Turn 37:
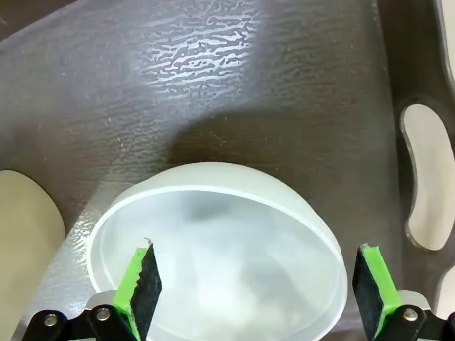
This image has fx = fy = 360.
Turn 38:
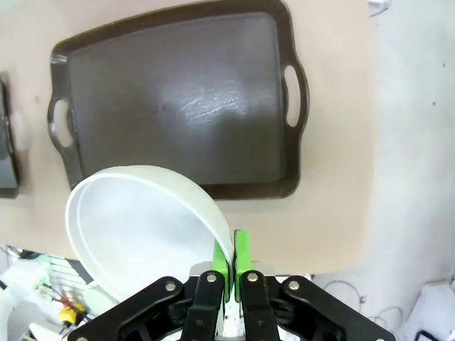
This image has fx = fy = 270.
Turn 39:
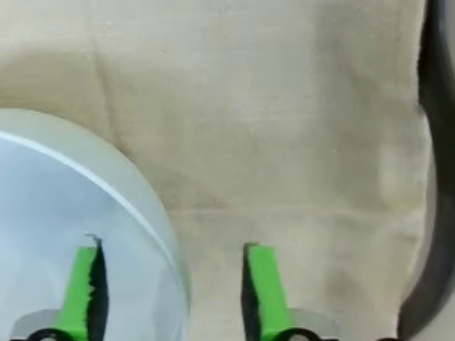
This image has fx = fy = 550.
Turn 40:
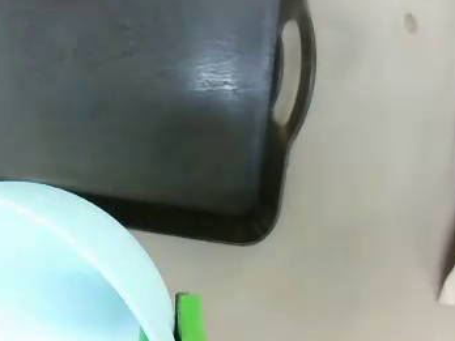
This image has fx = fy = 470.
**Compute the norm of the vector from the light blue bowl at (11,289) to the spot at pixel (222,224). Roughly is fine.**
27 centimeters

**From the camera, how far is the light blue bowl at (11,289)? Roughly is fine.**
14 centimeters

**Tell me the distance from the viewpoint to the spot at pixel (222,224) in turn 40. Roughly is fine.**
41 centimeters

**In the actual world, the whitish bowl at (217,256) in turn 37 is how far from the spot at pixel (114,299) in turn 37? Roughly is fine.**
10 centimeters

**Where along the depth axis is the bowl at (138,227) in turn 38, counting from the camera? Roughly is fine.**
17 centimeters

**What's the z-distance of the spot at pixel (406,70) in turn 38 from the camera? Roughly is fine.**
110 centimeters

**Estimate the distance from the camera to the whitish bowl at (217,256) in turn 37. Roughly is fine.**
20 centimeters

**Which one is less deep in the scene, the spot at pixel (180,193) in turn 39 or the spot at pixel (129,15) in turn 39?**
the spot at pixel (129,15) in turn 39

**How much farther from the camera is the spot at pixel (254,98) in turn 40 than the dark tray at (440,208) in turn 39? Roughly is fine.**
23 centimeters

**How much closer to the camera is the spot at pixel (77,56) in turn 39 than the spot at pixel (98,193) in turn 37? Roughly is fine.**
3 centimeters

